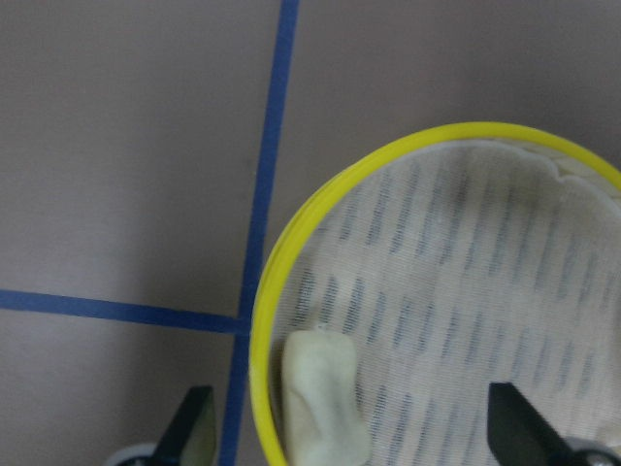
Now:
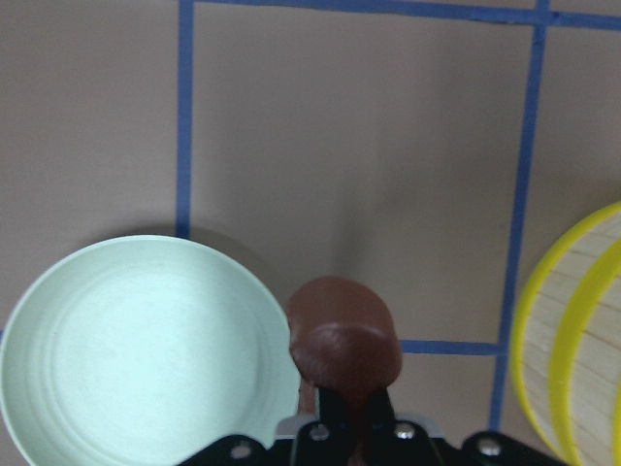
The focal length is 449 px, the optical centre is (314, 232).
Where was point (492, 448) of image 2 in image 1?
on the gripper
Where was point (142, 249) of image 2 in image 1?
out of view
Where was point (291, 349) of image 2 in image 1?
moved
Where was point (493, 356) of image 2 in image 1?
[232, 335]
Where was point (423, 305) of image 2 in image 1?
[135, 256]
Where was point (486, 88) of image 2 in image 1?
out of view
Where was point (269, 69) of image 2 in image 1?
out of view
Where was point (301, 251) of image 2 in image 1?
out of view
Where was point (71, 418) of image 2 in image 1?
out of view
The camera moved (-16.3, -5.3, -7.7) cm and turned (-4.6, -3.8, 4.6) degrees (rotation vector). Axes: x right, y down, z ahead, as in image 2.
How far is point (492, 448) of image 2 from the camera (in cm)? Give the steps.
In image 1: it moves with the camera, so can't triangulate
Depth by eye ~ 10.4 cm
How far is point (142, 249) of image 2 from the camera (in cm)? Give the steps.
In image 1: out of view, so can't triangulate
Depth by eye ~ 30.3 cm
